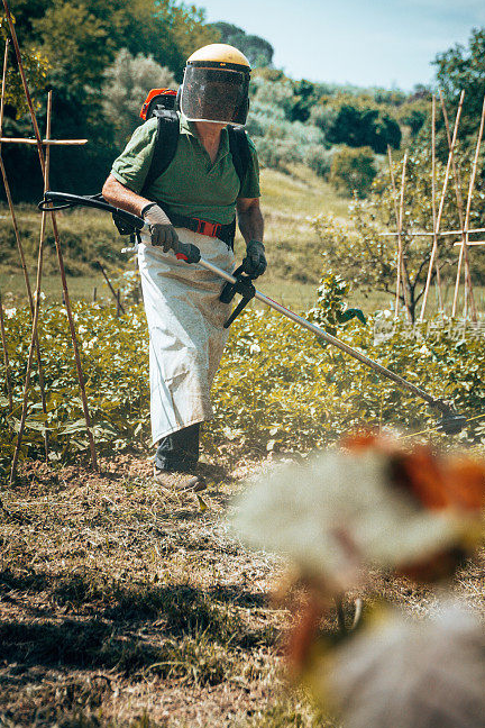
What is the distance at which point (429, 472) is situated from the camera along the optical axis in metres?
3.32

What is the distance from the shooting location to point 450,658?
1865mm

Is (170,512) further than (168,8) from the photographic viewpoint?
No

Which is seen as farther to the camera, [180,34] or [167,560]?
[180,34]

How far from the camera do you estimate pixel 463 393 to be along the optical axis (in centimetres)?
454

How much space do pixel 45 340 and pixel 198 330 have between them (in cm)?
176

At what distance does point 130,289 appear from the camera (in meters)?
8.17

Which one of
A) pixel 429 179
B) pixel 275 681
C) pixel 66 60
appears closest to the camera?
pixel 275 681

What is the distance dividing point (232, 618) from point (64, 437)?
1895 mm

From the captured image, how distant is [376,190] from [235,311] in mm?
8819

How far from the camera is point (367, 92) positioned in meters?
68.3

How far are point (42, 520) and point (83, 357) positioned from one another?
170 cm

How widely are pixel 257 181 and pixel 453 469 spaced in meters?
2.10

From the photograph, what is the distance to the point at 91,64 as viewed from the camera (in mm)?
32160

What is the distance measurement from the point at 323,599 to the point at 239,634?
0.33 meters

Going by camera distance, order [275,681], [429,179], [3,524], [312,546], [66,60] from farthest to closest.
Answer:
[66,60] → [429,179] → [3,524] → [312,546] → [275,681]

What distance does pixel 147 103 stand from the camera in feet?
11.1

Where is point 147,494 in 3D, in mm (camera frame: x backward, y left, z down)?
(-3221, 477, 655)

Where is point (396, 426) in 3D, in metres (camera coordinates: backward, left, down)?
(-4.30, -1.05, 0.42)

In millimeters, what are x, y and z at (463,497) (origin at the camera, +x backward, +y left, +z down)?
(-3458, -1200, 721)

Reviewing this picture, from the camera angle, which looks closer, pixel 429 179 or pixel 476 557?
pixel 476 557

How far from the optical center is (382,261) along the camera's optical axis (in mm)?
9387

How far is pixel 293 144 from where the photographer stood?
1583 inches
